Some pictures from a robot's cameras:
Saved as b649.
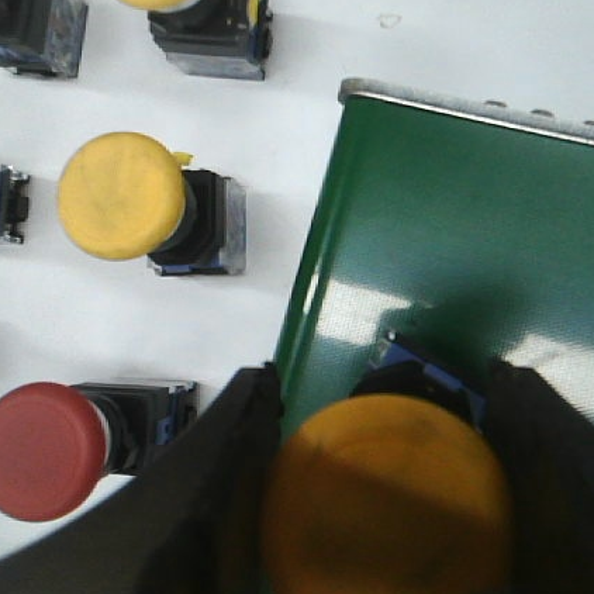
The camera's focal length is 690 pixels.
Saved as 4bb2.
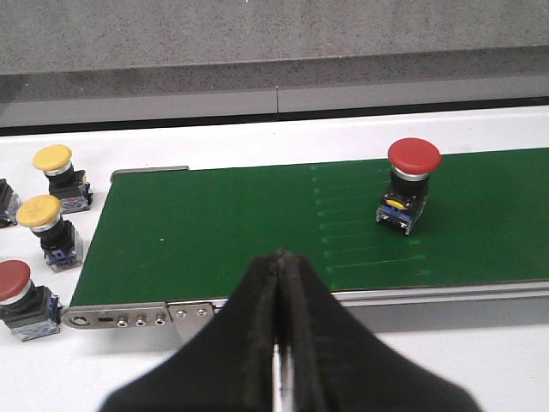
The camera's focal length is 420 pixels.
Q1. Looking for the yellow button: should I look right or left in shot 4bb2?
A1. left

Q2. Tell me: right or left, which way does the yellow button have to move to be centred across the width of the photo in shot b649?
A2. right

